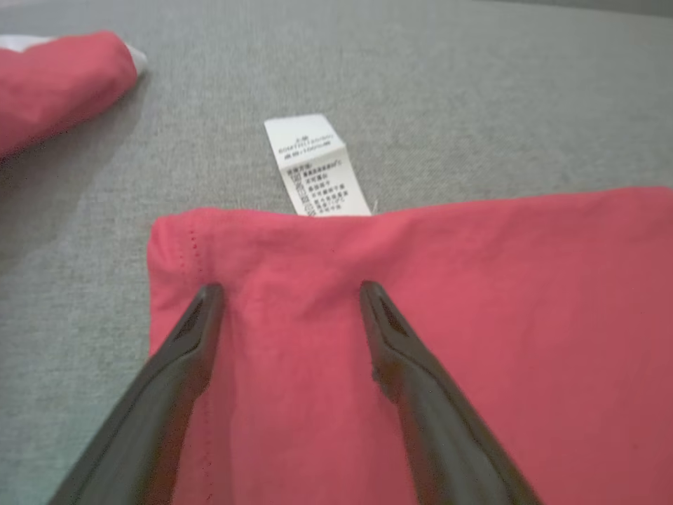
Estimate the camera's range to the spot at x=429, y=55. Answer in meters.

Somewhere near 0.186 metres.

What is the distance between the spot at x=429, y=55 and the spot at x=60, y=168, measured point to point in meters?

I get 0.181 metres.

Judging by depth only, is the spot at x=87, y=123 nearer to the viewer than the spot at x=524, y=445? Answer yes or no.

no

